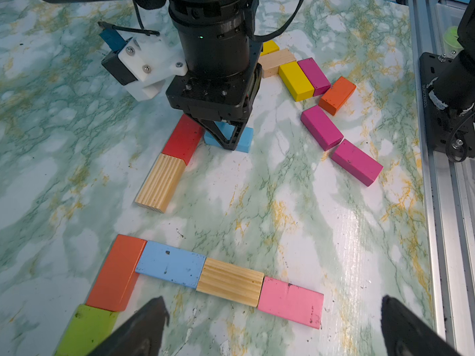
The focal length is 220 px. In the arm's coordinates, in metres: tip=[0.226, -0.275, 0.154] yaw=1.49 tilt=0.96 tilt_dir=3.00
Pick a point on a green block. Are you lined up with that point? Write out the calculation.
Green block: pixel (77, 337)
Where the gripper would land if it went straight down: (257, 310)
Gap right in the picture ≈ -0.148 m
Gap up in the picture ≈ -0.019 m
Picture right, in the arm's axes = (cos(yaw), sin(yaw)) = (cos(1.49), sin(1.49)) = (0.081, 0.997)
Picture up, in the arm's axes = (-sin(yaw), cos(yaw)) = (-0.997, 0.081)
Move = gap right × picture right + gap up × picture up = -0.148 × (0.081, 0.997) + (-0.019) × (-0.997, 0.081) = (0.007, -0.149) m
Target = tip + move = (0.226, -0.275) + (0.007, -0.149) = (0.233, -0.424) m
Distance to move = √(0.007² + (-0.149)²) = 0.149 m
Lined up (within 0.02 m)? 0.149 ≥ 0.02, so no
